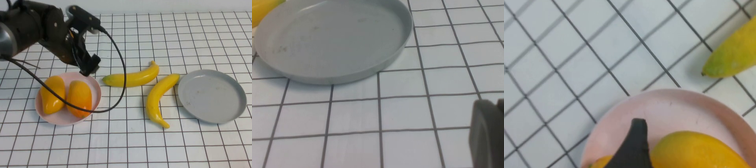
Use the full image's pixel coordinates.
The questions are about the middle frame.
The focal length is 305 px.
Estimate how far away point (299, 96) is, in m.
0.31
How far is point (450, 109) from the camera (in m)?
0.29
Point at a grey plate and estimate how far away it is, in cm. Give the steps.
Location: (336, 32)
Endpoints: (253, 44), (412, 28)
Span in pixels = √((412 − 253)² + (44 − 28)²) = 160 px
Physical span ≈ 18.8 cm
Depth = focal length × physical span / span in pixels = 305 × 18.8 / 160 = 35.8 cm
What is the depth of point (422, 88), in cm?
31.1
